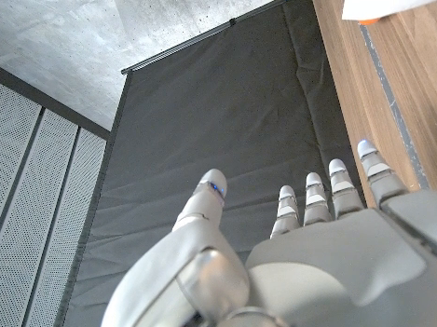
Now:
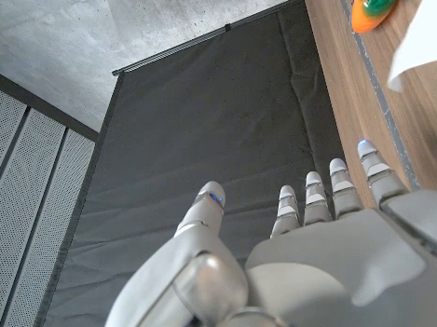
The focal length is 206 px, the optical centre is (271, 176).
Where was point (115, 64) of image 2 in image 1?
[123, 63]
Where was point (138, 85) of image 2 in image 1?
[146, 83]
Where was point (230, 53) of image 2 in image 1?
[235, 48]
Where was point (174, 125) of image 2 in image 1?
[182, 121]
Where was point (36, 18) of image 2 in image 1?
[47, 20]
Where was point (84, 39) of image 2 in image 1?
[93, 39]
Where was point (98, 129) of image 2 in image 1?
[109, 128]
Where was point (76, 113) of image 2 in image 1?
[88, 112]
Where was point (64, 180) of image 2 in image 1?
[79, 177]
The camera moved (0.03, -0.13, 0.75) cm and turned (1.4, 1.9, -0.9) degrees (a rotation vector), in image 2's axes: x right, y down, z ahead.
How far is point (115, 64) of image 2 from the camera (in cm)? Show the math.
Same point in image 1: (123, 63)
Lens distortion: small, but non-square pixels can throw off triangulation
Estimated depth ~ 93.3 cm
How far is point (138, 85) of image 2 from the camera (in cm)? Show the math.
Same point in image 1: (146, 83)
Lens distortion: small, but non-square pixels can throw off triangulation
Estimated depth ~ 81.7 cm
